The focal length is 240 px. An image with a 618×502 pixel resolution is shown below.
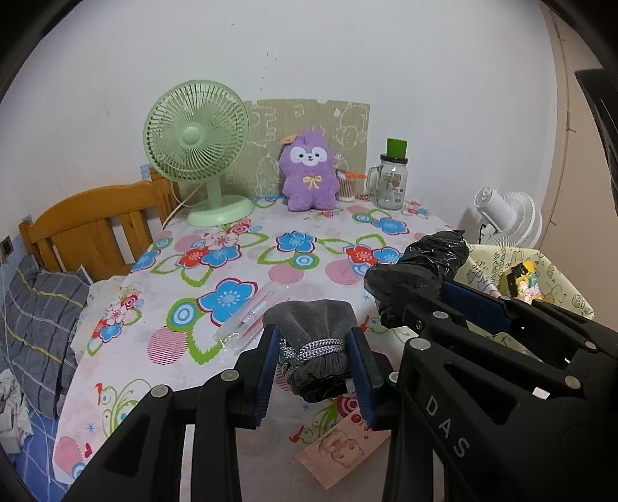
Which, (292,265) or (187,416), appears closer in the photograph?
(187,416)

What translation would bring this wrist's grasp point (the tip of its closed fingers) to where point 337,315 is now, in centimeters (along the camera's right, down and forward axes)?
(1.5, -0.9, 0.3)

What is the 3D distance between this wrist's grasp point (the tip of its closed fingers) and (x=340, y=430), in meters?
0.106

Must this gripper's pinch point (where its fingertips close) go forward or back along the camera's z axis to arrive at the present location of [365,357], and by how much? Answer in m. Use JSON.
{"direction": "back", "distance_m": 0.045}

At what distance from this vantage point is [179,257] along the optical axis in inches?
15.49

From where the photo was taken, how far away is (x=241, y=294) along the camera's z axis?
0.316 meters

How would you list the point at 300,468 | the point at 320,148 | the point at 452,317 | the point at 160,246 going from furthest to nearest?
the point at 320,148, the point at 160,246, the point at 300,468, the point at 452,317

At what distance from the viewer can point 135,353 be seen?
0.218 metres

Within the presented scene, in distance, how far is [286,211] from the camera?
56.0 cm

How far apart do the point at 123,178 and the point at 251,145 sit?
0.428 m

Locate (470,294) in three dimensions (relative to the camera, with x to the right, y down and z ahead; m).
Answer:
(0.088, 0.014, 0.110)

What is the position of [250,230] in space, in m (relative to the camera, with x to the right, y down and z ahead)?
(-0.127, -0.082, 0.480)

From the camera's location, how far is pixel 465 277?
0.704 ft

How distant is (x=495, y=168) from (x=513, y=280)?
77.7 cm

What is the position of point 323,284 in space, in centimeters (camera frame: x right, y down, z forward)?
(1.8, 2.1, 33.7)

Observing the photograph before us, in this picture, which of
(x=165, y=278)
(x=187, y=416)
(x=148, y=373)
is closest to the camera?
(x=187, y=416)

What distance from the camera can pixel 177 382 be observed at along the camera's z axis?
0.199m

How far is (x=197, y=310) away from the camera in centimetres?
28.8

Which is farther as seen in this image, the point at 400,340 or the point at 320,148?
the point at 320,148

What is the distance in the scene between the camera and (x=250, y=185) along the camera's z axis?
643mm

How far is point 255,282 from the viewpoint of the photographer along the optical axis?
33.9cm

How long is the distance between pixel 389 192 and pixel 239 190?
418mm

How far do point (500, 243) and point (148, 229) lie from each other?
47.01 inches

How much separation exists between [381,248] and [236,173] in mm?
458

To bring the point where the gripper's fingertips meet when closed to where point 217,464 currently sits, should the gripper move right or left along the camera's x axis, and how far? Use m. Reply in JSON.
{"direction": "left", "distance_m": 0.022}

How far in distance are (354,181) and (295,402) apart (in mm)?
552
